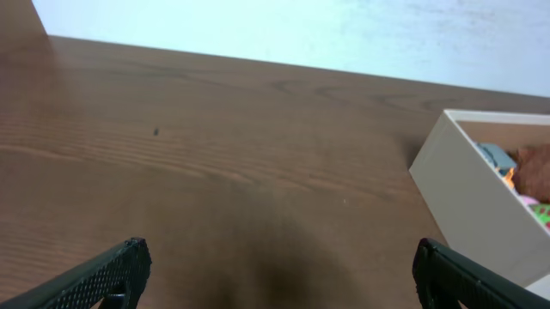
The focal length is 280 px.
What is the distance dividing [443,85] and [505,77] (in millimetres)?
127

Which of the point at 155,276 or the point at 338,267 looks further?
the point at 338,267

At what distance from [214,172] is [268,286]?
0.158m

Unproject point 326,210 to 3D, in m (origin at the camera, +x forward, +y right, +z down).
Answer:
(0.330, 0.060, 0.066)

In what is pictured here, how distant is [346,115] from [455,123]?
0.196 metres

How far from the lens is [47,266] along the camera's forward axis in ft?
0.835

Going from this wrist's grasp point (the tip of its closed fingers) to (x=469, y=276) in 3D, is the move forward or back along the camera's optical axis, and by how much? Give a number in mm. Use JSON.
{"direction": "back", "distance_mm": 27}

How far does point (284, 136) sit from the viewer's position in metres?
0.423

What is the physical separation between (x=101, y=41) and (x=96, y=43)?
0.011 metres

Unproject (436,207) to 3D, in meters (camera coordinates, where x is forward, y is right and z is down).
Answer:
(0.328, 0.190, 0.062)

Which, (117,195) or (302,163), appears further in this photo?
(302,163)

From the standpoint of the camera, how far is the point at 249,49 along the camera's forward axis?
587 millimetres

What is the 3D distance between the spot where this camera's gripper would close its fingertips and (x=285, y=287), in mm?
189

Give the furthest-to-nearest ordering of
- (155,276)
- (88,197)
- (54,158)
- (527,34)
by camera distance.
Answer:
(527,34), (54,158), (88,197), (155,276)

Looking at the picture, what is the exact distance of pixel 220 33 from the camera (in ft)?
1.874

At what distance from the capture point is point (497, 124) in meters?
0.334

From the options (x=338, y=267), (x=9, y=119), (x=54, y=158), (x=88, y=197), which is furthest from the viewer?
(x=9, y=119)

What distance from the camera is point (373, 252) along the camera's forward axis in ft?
0.967

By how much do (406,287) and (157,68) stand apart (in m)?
0.542

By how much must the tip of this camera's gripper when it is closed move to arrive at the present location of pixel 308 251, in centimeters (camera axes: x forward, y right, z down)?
(19.5, 3.4, 6.7)

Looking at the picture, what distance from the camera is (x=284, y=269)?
27.3 centimetres

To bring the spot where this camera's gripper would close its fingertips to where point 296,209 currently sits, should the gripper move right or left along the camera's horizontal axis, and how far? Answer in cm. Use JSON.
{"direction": "right", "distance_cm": 2.5}

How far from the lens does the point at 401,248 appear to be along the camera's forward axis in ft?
0.992

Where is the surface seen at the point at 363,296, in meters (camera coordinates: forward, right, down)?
(0.261, 0.082, 0.134)

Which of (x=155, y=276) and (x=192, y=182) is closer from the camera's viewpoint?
(x=155, y=276)

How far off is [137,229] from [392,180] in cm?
31.7

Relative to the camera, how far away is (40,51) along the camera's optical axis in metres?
0.553
